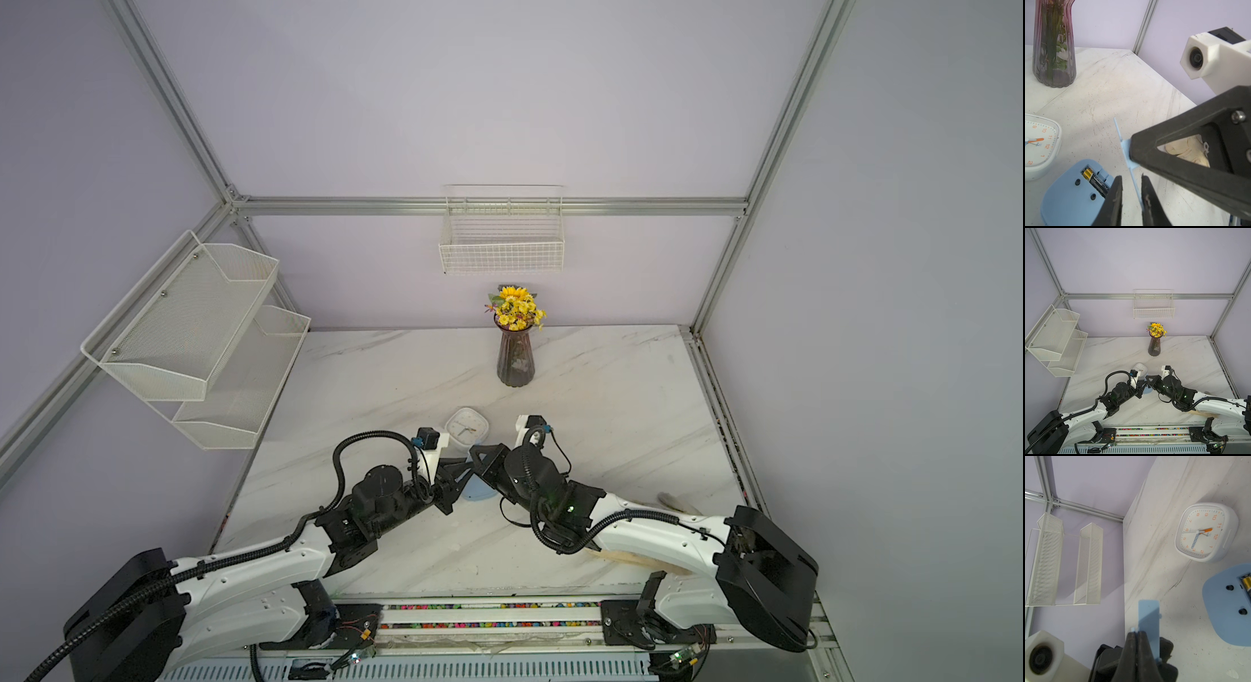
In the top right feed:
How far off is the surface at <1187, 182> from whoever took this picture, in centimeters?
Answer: 6.6
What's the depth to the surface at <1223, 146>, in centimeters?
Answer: 9.0
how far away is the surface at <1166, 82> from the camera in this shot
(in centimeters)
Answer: 64.9
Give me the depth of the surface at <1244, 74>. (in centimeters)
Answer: 10.5
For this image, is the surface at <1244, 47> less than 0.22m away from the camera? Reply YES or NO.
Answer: YES
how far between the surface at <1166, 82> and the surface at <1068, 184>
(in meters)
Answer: 0.581
